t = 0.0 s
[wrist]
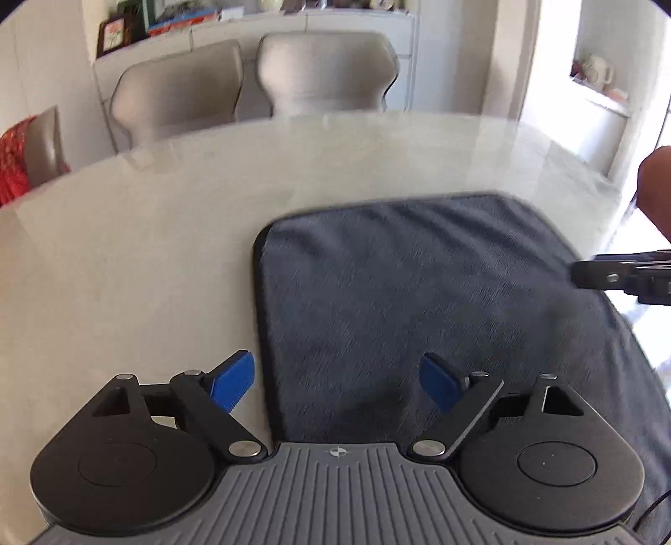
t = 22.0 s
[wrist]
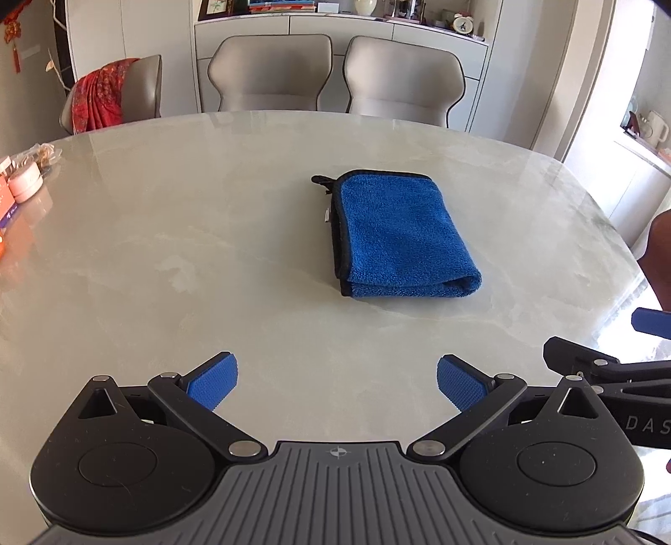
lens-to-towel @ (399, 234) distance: 12.9 inches
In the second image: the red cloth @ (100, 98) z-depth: 28.6 inches
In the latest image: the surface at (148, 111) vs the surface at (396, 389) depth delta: 21.6 inches
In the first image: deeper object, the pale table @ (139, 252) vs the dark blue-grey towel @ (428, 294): the pale table
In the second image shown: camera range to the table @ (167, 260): 12.4 inches
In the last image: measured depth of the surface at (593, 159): 40.4 inches
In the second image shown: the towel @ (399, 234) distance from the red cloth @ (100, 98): 45.9 inches
